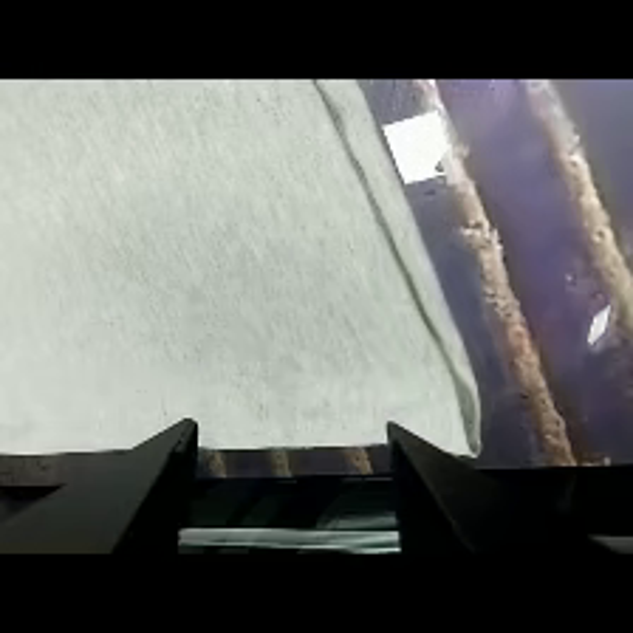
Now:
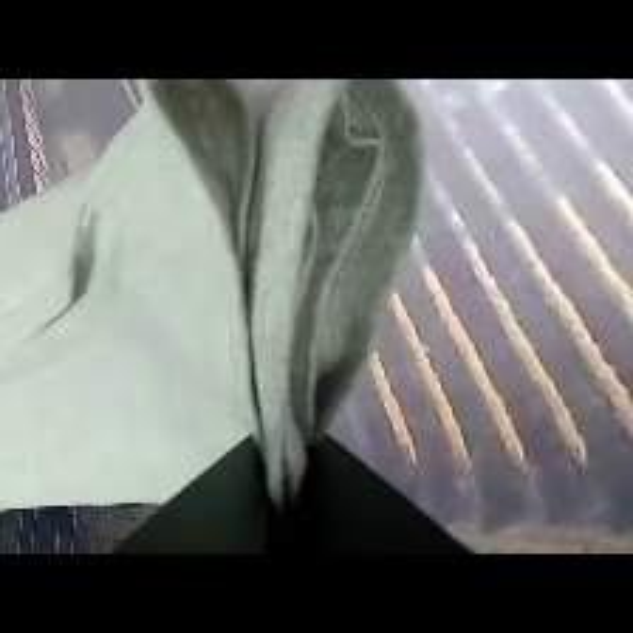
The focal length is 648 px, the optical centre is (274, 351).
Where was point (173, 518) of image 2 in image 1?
on the gripper
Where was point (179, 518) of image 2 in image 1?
on the gripper
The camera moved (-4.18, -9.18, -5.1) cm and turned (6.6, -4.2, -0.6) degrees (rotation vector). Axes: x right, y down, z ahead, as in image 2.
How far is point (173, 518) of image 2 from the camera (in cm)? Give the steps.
In image 1: it moves with the camera, so can't triangulate
Depth ≈ 13.0 cm
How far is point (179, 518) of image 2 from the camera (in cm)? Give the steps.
In image 1: it moves with the camera, so can't triangulate
Depth ≈ 13.0 cm
